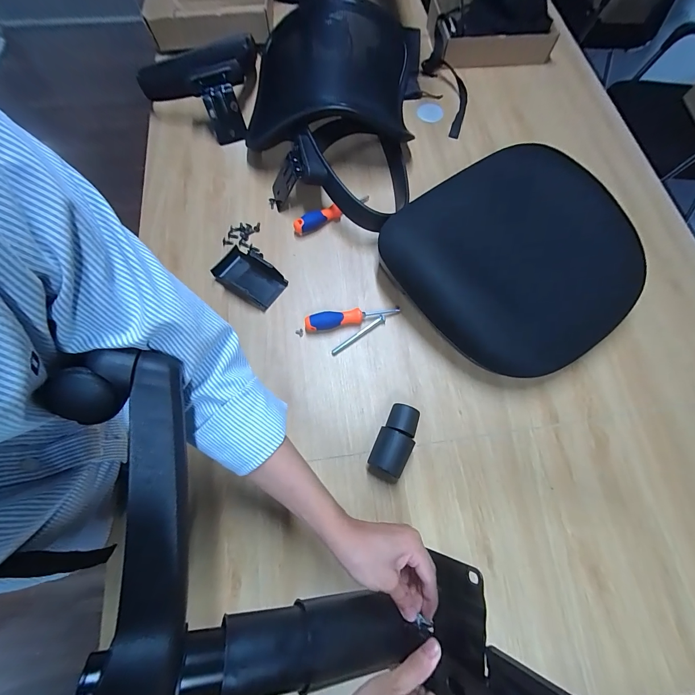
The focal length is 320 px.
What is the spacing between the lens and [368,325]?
62.8 centimetres

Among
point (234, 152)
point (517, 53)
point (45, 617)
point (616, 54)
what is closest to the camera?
point (234, 152)

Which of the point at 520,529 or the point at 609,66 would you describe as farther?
the point at 609,66

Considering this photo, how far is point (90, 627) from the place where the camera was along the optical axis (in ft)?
3.619

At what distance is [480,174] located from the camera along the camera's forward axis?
0.654 m

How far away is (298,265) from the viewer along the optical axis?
67.8 centimetres

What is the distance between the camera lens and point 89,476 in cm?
38.3

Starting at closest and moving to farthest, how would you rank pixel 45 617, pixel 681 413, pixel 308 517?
pixel 308 517
pixel 681 413
pixel 45 617

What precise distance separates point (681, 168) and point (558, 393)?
4.565 ft

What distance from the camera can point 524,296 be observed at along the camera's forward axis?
562 mm

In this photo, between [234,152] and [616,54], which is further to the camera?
[616,54]

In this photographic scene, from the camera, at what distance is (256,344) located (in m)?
0.623

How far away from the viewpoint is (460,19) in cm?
92.4

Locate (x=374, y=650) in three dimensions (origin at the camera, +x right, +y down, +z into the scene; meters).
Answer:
(0.028, 0.317, 0.339)

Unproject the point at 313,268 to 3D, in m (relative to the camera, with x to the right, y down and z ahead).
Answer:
(-0.071, -0.164, 0.676)

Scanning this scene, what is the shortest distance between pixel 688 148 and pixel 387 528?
1.716 m

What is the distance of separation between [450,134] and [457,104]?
112 millimetres

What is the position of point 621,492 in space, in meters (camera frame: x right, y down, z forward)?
(0.457, 0.242, 0.540)

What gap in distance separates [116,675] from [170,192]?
0.828 metres

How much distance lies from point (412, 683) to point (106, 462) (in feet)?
1.357

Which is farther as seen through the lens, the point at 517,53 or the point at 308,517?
the point at 517,53

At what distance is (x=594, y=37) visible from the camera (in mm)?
1591

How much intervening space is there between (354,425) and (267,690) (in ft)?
1.089
